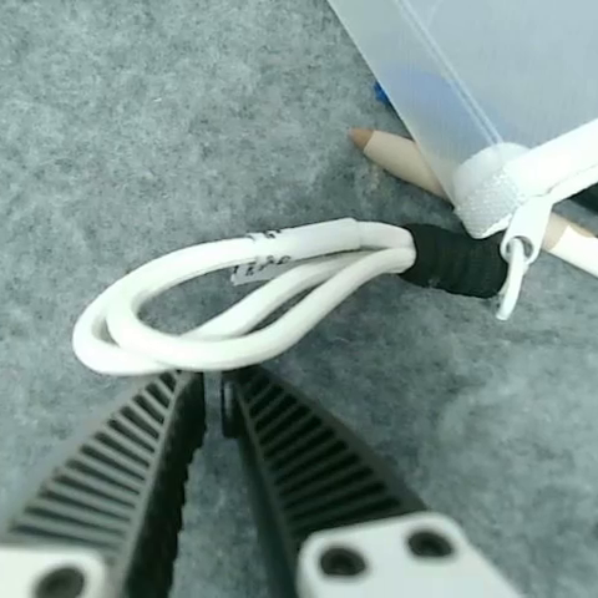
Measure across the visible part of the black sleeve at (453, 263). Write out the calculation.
Actual size ≈ 1.5 cm
Edge pixels: (450, 293), (457, 232)
Apparent size = √((457 - 450)² + (293 - 232)²) = 61 px
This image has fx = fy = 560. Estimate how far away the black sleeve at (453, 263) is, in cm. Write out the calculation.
Depth = focal length × actual size / apparent size = 560 × 1.5 / 61 = 13.8 cm
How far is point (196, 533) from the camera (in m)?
0.135
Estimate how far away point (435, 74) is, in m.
0.161
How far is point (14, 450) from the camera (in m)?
0.137
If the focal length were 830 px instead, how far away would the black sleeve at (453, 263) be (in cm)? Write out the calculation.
Depth = focal length × actual size / apparent size = 830 × 1.5 / 61 = 20.4 cm
